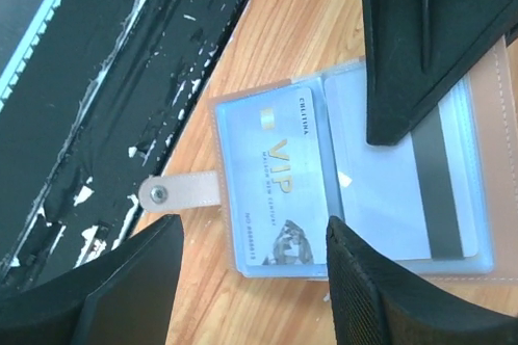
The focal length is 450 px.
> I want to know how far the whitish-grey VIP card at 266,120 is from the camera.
Roughly 23.0 centimeters
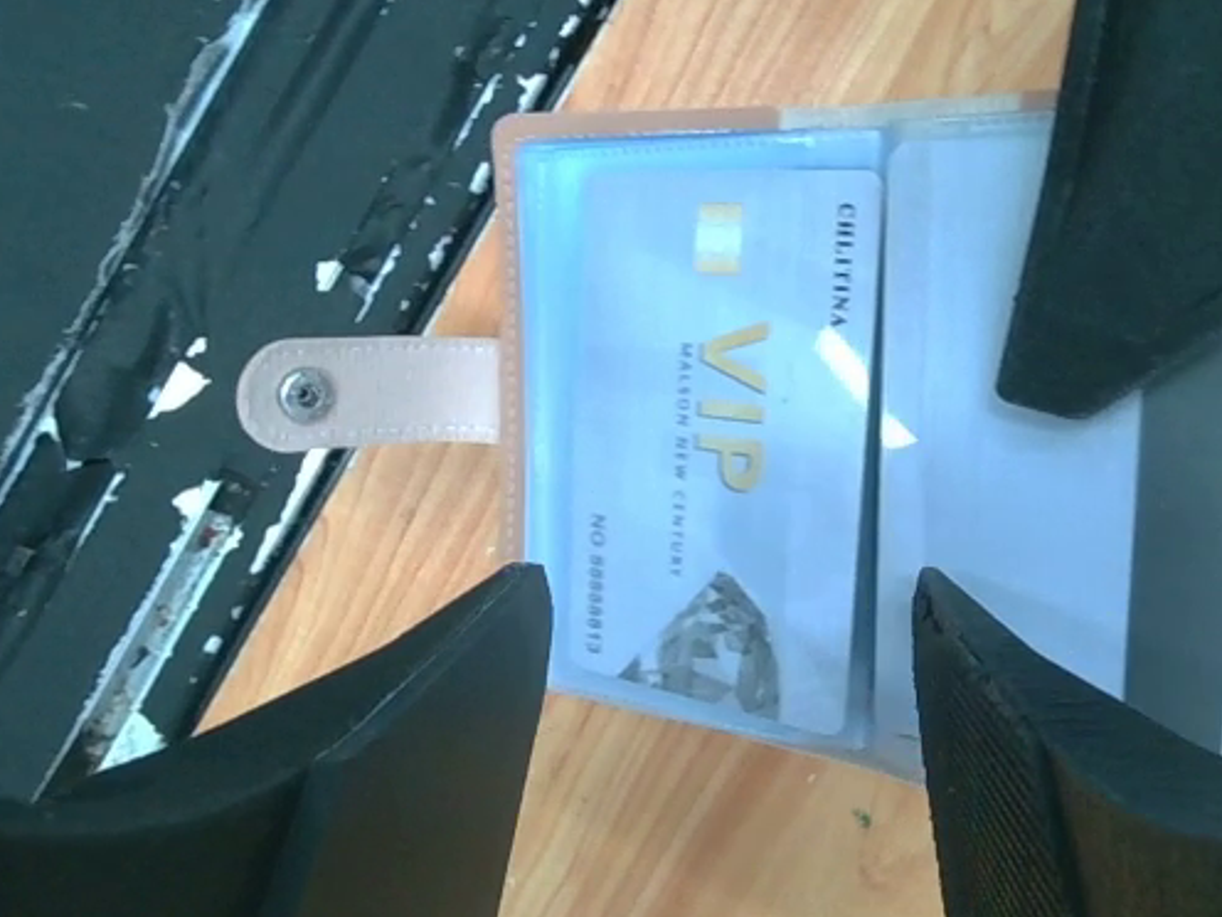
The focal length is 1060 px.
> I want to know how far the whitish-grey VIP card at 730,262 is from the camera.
Roughly 16.4 centimeters
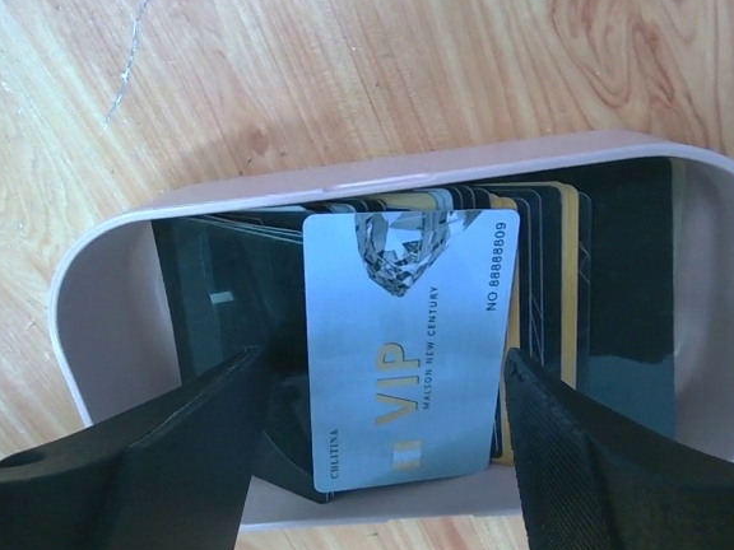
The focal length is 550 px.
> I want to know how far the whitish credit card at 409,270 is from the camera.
Roughly 13.9 centimeters
